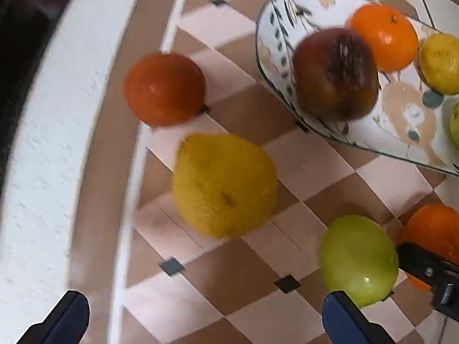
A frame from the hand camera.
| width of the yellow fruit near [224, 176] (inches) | 2.3 |
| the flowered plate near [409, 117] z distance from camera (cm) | 18.4 |
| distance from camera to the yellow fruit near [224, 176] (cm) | 14.1 |
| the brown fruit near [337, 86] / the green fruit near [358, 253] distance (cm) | 9.7 |
